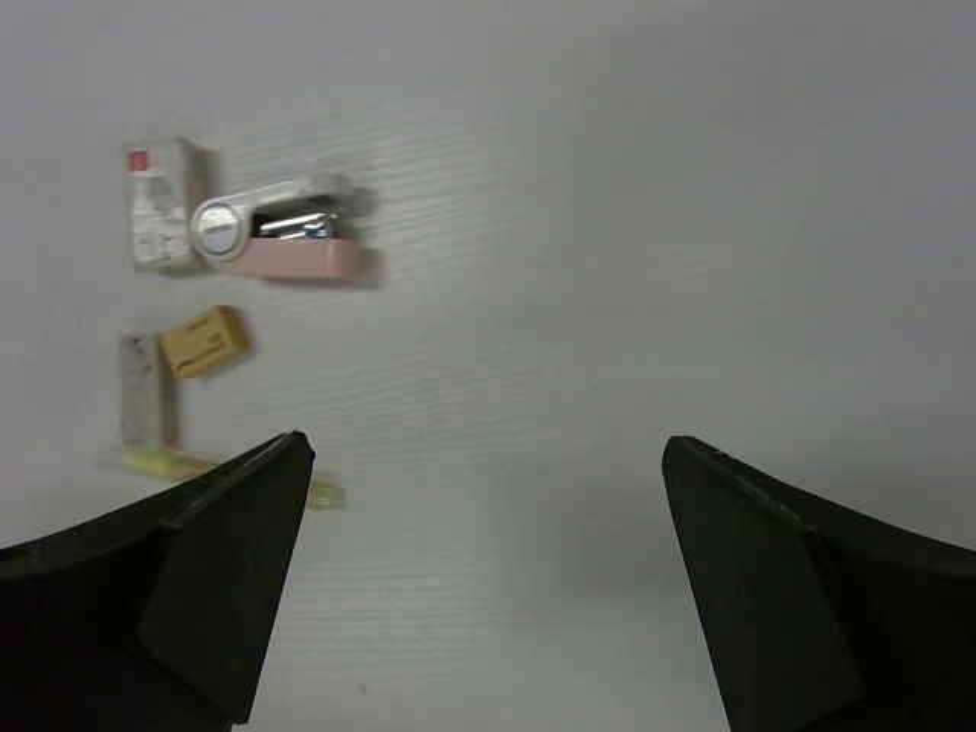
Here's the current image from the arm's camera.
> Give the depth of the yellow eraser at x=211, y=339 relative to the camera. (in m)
0.258
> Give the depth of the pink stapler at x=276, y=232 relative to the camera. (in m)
0.240
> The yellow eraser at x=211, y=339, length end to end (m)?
0.036
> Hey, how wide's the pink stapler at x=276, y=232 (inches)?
1.4
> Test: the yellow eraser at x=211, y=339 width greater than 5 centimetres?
no
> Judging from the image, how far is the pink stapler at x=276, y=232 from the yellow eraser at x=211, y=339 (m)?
0.057
